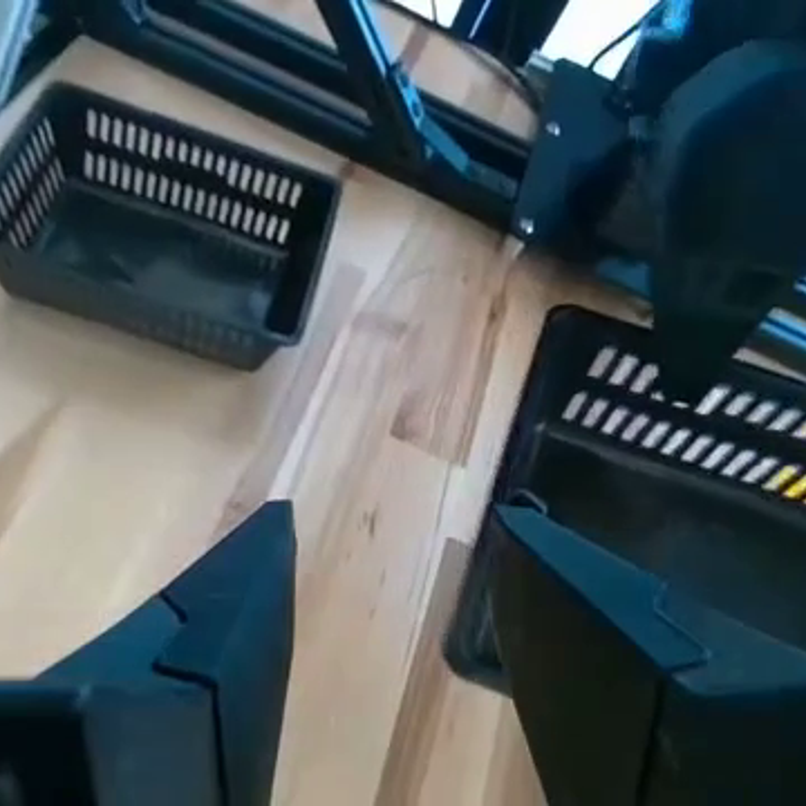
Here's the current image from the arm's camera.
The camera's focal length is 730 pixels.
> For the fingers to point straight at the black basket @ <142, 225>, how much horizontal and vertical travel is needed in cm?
left by 11.0 cm, up by 1.0 cm
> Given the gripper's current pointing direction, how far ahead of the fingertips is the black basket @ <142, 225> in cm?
30.7 cm
